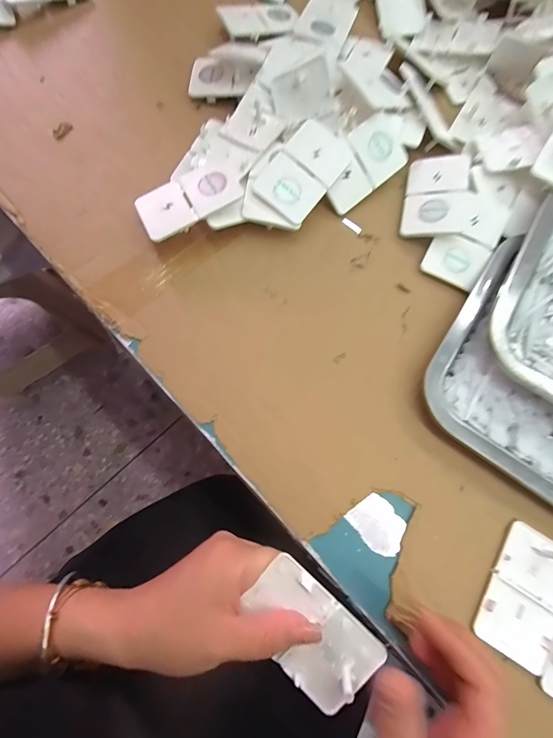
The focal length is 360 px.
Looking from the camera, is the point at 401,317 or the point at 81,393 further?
the point at 81,393

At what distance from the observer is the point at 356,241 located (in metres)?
0.33

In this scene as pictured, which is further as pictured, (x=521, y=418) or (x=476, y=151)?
(x=476, y=151)

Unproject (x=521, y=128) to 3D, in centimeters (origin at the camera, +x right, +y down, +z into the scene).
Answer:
(23.6, -23.2, 34.4)

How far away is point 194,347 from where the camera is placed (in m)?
0.29

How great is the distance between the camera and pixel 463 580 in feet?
0.85

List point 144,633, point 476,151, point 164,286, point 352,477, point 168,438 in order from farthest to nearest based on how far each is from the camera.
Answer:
point 168,438, point 476,151, point 164,286, point 352,477, point 144,633

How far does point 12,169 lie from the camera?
0.32m

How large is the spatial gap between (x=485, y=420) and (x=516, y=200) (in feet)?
0.70

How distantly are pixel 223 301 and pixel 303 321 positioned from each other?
7.1 centimetres

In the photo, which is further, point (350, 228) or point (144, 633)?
point (350, 228)

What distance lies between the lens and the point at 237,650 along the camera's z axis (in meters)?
0.20

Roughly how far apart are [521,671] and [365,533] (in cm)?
13.5

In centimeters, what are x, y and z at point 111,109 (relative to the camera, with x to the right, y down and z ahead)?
(-16.4, -25.9, 35.6)

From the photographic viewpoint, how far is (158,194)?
304 millimetres

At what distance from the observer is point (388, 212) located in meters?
0.34

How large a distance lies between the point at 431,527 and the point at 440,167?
319 mm

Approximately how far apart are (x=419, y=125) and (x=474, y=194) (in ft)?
0.28

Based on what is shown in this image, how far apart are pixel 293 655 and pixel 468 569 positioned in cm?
14.2

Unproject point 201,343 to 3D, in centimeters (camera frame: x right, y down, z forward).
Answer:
(-6.2, -2.1, 29.5)

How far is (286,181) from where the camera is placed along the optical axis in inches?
12.06

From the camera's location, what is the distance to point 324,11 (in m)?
0.38

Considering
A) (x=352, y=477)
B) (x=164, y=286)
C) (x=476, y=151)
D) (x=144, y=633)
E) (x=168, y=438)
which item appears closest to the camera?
(x=144, y=633)
